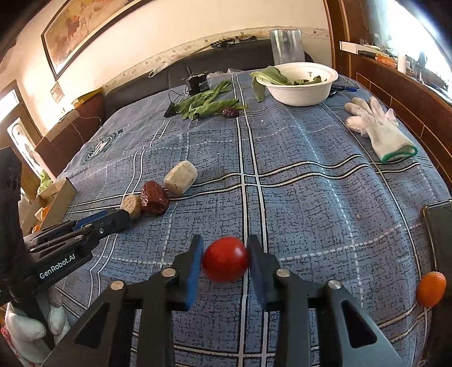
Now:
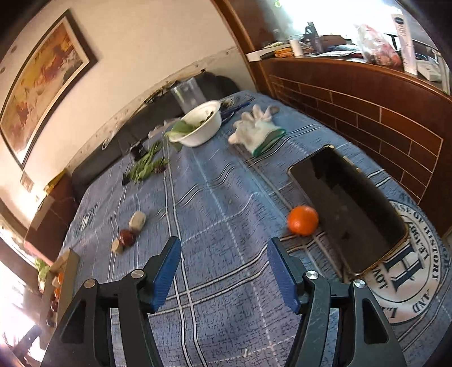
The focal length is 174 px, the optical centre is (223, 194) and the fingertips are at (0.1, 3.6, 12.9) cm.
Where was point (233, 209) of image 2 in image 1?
[362, 232]
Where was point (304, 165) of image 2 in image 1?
[439, 214]
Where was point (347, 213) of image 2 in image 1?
out of view
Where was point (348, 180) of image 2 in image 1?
out of view
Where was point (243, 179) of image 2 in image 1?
[382, 192]
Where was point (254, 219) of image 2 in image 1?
[396, 267]
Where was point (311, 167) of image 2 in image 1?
[447, 221]
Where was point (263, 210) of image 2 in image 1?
[407, 258]
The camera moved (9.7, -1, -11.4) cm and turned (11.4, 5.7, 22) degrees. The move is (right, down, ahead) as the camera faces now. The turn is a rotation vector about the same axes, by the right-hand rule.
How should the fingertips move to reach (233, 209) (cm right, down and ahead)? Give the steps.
Same point in image 1: (362, 232)
Lens distortion: too large to triangulate
Depth ≈ 22.6 cm
Right of the camera = (x − centre x) × depth / focal length = (233 − 223) × 22.6 / 174 = 1.3 cm
Down from the camera = (y − centre y) × depth / focal length = (209 − 194) × 22.6 / 174 = 1.9 cm
Offset = (right, down, depth) − fingertips = (1.3, 1.9, 22.6) − (0.1, 3.6, 12.9) = (1.2, -1.7, 9.7) cm
Would the fingertips close on that exact spot? no
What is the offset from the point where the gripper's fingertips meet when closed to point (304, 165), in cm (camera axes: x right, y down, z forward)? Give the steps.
Same point in image 1: (439, 214)
Lens distortion: too large to triangulate
Depth ≈ 20.4 cm
Right of the camera ≈ 10.4 cm
Down from the camera ≈ -3.8 cm
Offset = (right, down, depth) − fingertips = (10.4, -3.8, 20.4) − (0.1, 3.6, 12.9) = (10.3, -7.4, 7.5) cm
Would the fingertips close on that exact spot? no
